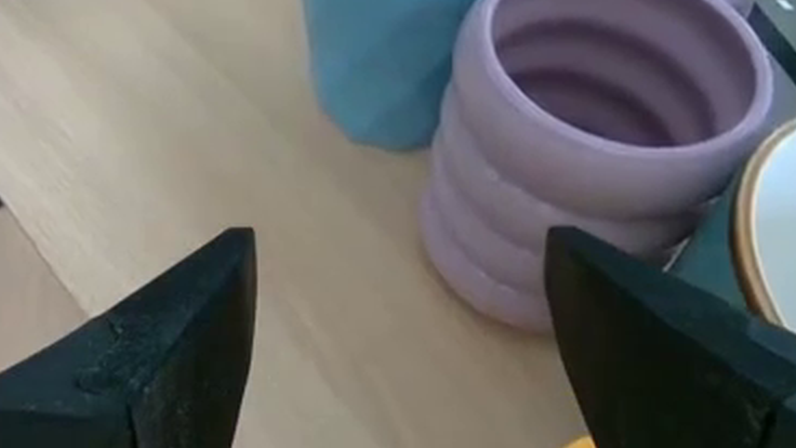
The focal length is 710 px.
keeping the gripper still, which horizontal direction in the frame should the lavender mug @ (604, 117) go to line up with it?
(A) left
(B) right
A
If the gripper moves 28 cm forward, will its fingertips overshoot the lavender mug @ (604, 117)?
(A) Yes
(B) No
A
